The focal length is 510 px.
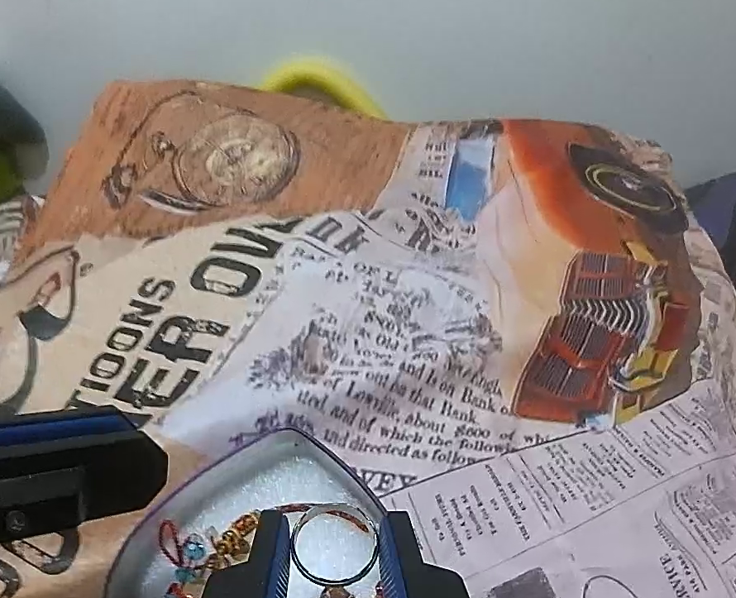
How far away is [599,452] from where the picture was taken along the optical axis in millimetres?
205

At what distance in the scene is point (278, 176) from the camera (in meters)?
0.499

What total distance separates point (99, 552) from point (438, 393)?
16.8 centimetres

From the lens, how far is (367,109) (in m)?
1.273

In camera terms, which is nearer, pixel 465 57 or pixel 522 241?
pixel 522 241

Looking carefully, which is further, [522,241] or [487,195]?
[487,195]

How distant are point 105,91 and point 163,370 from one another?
1.737ft

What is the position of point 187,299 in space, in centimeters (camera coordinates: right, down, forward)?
(-10.1, -0.2, 27.7)

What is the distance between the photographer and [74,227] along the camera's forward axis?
0.465 metres

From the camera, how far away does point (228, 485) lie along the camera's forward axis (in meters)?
0.173

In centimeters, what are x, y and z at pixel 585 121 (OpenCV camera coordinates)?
(56.8, -48.9, 121.0)

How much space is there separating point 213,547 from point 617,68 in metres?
1.367

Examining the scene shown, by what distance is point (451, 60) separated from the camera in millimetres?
1182

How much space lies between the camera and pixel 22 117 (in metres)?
1.291

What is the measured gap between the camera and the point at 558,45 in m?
1.105

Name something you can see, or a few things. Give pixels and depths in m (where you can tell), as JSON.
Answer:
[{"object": "large silver ring", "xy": [297, 560]}, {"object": "printed bedspread", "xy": [631, 518], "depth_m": 0.167}, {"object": "heart-shaped purple tin", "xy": [145, 560], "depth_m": 0.144}]

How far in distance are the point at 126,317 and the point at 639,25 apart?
4.349 feet

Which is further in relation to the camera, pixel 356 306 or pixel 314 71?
pixel 314 71
